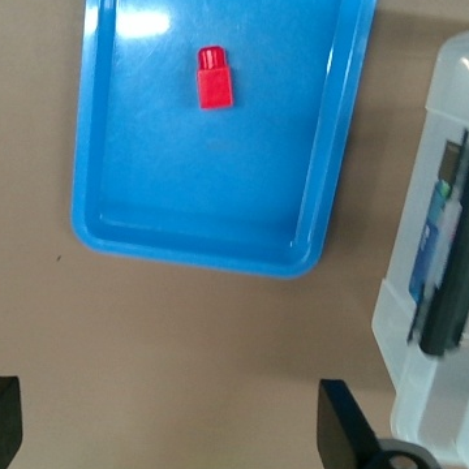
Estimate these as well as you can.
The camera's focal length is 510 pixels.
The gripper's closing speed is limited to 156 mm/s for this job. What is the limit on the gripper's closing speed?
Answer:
156 mm/s
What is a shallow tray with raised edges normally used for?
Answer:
Holding or carrying things
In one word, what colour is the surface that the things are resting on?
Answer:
Tan
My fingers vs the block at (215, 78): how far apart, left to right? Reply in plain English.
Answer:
0.9 inches right.
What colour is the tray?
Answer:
The tray is blue.
